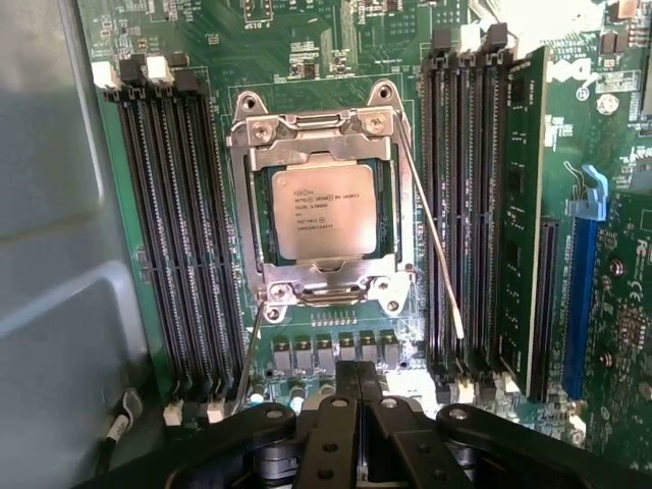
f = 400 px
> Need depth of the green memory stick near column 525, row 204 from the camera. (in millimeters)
Around 152mm.
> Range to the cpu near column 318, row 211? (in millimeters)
The cpu near column 318, row 211 sits about 170mm away.
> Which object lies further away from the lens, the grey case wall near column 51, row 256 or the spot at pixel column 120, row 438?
The spot at pixel column 120, row 438 is deeper.
